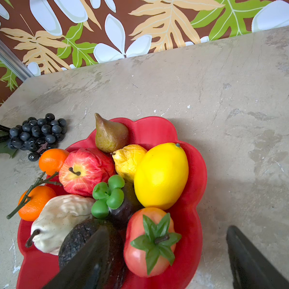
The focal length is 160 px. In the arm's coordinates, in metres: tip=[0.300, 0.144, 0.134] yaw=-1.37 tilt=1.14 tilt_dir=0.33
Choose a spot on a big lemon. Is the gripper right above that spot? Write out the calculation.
Big lemon: at (162, 175)
Going straight down, the gripper lands at: (187, 252)
Gap right in the image ≈ -0.019 m
Gap up in the image ≈ 0.066 m
Image right, in the arm's axes = (cos(yaw), sin(yaw)) = (cos(-1.37), sin(-1.37)) = (0.199, -0.980)
Image up, in the arm's axes = (-sin(yaw), cos(yaw)) = (0.980, 0.199)
Move = gap right * image right + gap up * image up = -0.019 * (0.199, -0.980) + 0.066 * (0.980, 0.199) = (0.061, 0.032) m
Target = tip + move = (0.300, 0.144) + (0.061, 0.032) = (0.361, 0.176) m
Distance to move = sqrt(0.061^2 + 0.032^2) = 0.069 m
Lined up (within 0.02 m)? 0.069 >= 0.02, so no
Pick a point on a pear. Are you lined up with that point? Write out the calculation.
Pear: at (109, 135)
Going straight down, the gripper lands at: (187, 252)
Gap right in the image ≈ -0.100 m
Gap up in the image ≈ 0.138 m
Image right, in the arm's axes = (cos(yaw), sin(yaw)) = (cos(-1.37), sin(-1.37)) = (0.199, -0.980)
Image up, in the arm's axes = (-sin(yaw), cos(yaw)) = (0.980, 0.199)
Move = gap right * image right + gap up * image up = -0.100 * (0.199, -0.980) + 0.138 * (0.980, 0.199) = (0.115, 0.125) m
Target = tip + move = (0.300, 0.144) + (0.115, 0.125) = (0.415, 0.269) m
Distance to move = sqrt(0.115^2 + 0.125^2) = 0.170 m
Lined up (within 0.02 m)? 0.170 >= 0.02, so no
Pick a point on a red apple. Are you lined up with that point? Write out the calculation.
Red apple: at (83, 171)
Going straight down, the gripper lands at: (187, 252)
Gap right in the image ≈ -0.129 m
Gap up in the image ≈ 0.088 m
Image right, in the arm's axes = (cos(yaw), sin(yaw)) = (cos(-1.37), sin(-1.37)) = (0.199, -0.980)
Image up, in the arm's axes = (-sin(yaw), cos(yaw)) = (0.980, 0.199)
Move = gap right * image right + gap up * image up = -0.129 * (0.199, -0.980) + 0.088 * (0.980, 0.199) = (0.061, 0.144) m
Target = tip + move = (0.300, 0.144) + (0.061, 0.144) = (0.361, 0.288) m
Distance to move = sqrt(0.061^2 + 0.144^2) = 0.156 m
Lined up (within 0.02 m)? 0.156 >= 0.02, so no
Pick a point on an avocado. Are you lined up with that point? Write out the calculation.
Avocado: at (78, 239)
Going straight down, the gripper lands at: (187, 252)
Gap right in the image ≈ -0.098 m
Gap up in the image ≈ 0.010 m
Image right, in the arm's axes = (cos(yaw), sin(yaw)) = (cos(-1.37), sin(-1.37)) = (0.199, -0.980)
Image up, in the arm's axes = (-sin(yaw), cos(yaw)) = (0.980, 0.199)
Move = gap right * image right + gap up * image up = -0.098 * (0.199, -0.980) + 0.010 * (0.980, 0.199) = (-0.010, 0.098) m
Target = tip + move = (0.300, 0.144) + (-0.010, 0.098) = (0.290, 0.242) m
Distance to move = sqrt((-0.010)^2 + 0.098^2) = 0.099 m
Lined up (within 0.02 m)? 0.099 >= 0.02, so no
